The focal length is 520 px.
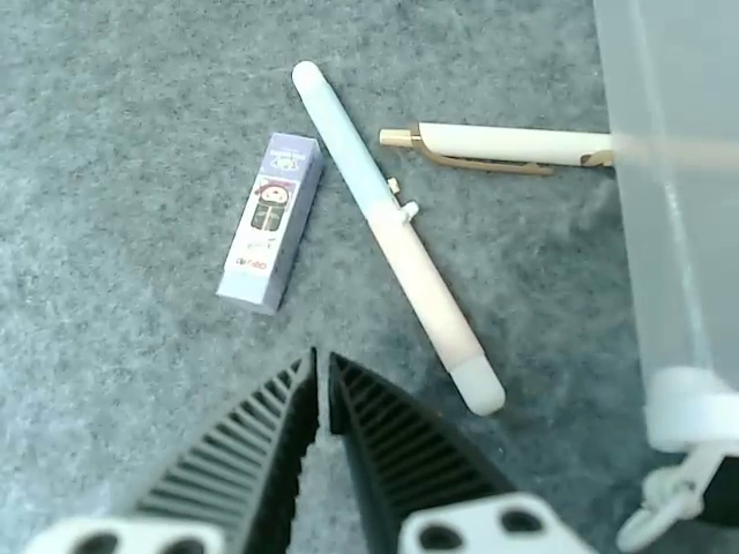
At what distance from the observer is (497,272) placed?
158mm

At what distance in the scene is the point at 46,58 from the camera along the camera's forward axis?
20.9 cm

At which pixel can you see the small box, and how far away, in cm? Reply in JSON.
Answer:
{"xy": [269, 221], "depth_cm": 16.4}

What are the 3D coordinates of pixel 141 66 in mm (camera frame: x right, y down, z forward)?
(-88, -83, 201)

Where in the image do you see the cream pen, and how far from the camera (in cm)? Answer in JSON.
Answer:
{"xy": [507, 146], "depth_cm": 16.1}

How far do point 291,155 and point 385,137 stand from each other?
0.102 ft

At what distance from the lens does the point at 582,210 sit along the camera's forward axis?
0.157 metres

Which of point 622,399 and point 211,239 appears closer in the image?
point 622,399

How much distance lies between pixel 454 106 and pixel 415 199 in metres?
0.036

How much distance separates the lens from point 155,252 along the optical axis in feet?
0.592

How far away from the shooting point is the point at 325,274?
0.169 metres

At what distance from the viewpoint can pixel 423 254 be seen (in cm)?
15.6

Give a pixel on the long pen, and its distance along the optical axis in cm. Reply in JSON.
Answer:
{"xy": [393, 238], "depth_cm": 15.8}

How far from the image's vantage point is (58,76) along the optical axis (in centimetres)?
20.6

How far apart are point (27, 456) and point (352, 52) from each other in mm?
175

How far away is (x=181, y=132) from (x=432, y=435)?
14.9 centimetres

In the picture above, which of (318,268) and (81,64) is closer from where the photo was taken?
(318,268)

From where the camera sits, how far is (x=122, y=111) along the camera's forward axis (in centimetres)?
19.7

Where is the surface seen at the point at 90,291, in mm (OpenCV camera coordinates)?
(-96, 3, 181)
